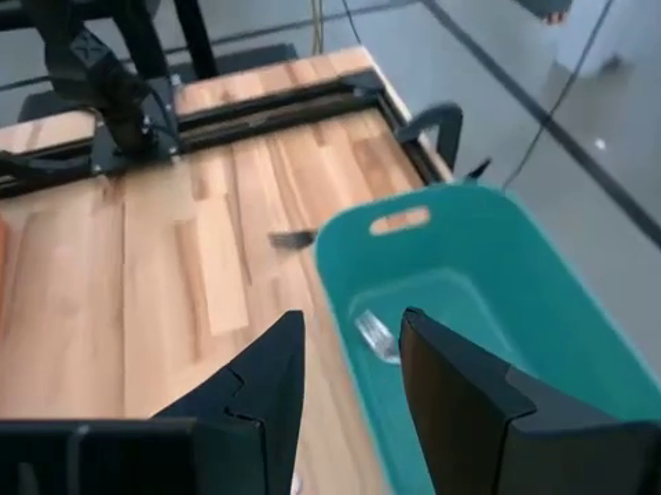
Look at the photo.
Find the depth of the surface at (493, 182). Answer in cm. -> 174.1 centimetres
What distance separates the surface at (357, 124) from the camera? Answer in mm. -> 666 millimetres
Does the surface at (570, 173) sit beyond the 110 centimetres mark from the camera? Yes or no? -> yes
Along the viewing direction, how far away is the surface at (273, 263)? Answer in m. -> 0.522 metres
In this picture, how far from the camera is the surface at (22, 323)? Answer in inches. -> 19.3 inches
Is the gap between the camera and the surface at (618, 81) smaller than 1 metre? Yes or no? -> no
